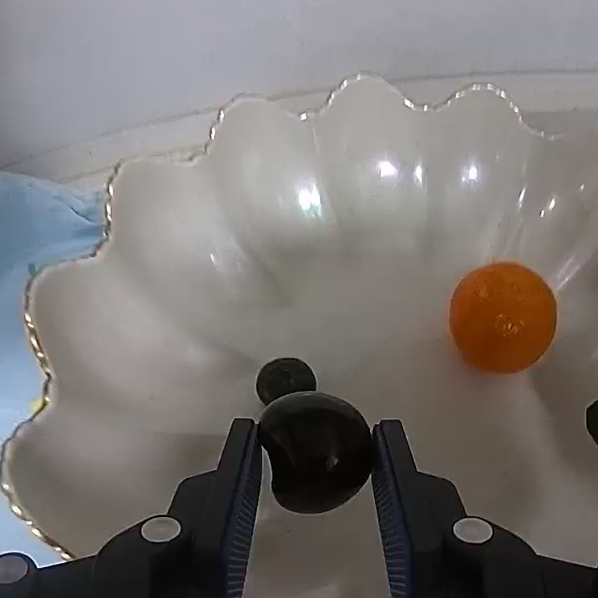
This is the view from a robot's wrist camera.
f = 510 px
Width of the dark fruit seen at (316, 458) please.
2.4 cm
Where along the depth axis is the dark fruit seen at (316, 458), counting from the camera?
10.9 cm
